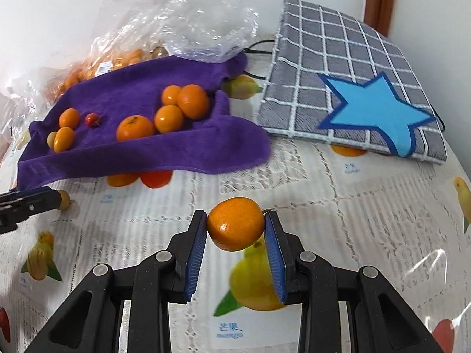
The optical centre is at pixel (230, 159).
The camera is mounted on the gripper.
Estimate where the blue star is relative to the camera in 3D, returning x, y, z in mm with axes x right, y down, z forward. Answer: (162, -66, 204)
